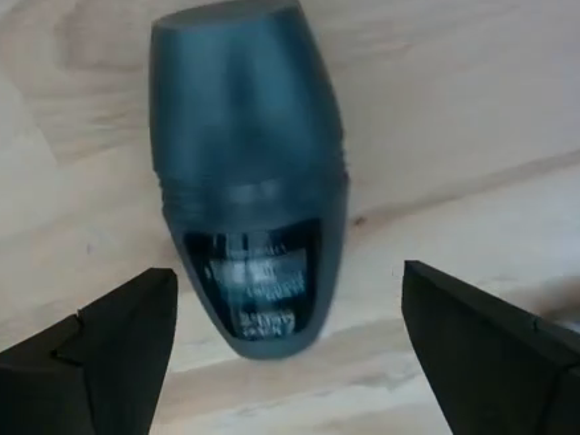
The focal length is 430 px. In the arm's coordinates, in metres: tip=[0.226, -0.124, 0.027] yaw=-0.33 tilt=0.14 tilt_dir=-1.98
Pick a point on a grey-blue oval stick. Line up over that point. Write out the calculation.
Grey-blue oval stick: pixel (252, 169)
Where the gripper would land: (287, 264)
Error right in the picture ≈ -0.009 m
Error up in the picture ≈ 0.026 m
Picture right, in the arm's axes = (cos(yaw), sin(yaw)) = (cos(-0.33), sin(-0.33)) = (0.946, -0.324)
Picture up, in the arm's axes = (-sin(yaw), cos(yaw)) = (0.324, 0.946)
Move = error right × picture right + error up × picture up = -0.009 × (0.946, -0.324) + 0.026 × (0.324, 0.946) = (0.000, 0.028) m
Goal = tip + move = (0.226, -0.124) + (0.000, 0.028) = (0.226, -0.096) m
Distance to move = √(0.000² + 0.028²) = 0.028 m
Lined up before moving (within 0.02 m)? 0.028 ≥ 0.02, so no
